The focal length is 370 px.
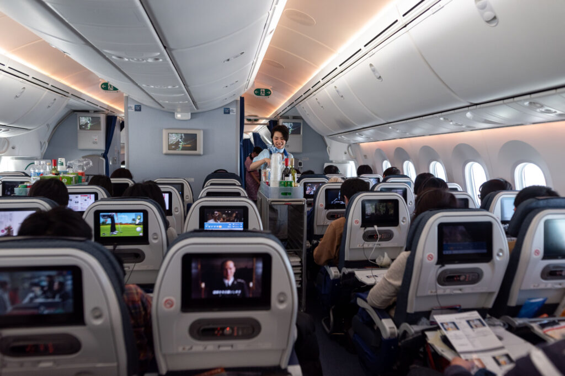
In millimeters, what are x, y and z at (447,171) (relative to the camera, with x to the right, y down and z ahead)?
(4156, -411, 9312)

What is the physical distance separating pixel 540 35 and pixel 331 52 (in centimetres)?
493

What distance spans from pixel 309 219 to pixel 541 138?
4043mm

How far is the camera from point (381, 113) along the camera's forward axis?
26.6 feet

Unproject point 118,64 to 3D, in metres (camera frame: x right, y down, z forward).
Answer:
(-2.04, -1.54, 4.59)

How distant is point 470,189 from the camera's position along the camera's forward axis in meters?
8.81

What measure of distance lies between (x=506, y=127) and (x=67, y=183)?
24.7 feet

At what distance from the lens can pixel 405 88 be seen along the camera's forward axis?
6199 mm

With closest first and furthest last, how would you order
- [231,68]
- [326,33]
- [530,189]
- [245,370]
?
1. [245,370]
2. [530,189]
3. [231,68]
4. [326,33]

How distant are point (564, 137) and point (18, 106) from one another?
38.9ft

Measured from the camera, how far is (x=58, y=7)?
2699 millimetres

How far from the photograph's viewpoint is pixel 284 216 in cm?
568

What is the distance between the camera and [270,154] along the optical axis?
6145 millimetres

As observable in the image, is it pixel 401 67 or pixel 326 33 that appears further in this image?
pixel 326 33

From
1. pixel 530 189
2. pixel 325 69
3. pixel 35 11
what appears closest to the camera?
pixel 35 11

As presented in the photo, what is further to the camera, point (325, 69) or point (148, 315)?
point (325, 69)

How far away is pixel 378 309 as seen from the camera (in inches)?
117

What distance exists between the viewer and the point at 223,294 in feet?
6.06

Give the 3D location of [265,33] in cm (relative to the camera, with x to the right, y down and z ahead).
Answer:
(-21, -189, 452)

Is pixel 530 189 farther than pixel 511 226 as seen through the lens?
Yes

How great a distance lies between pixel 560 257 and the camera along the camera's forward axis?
2.56m

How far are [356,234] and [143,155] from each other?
762cm

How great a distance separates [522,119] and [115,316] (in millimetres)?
6075
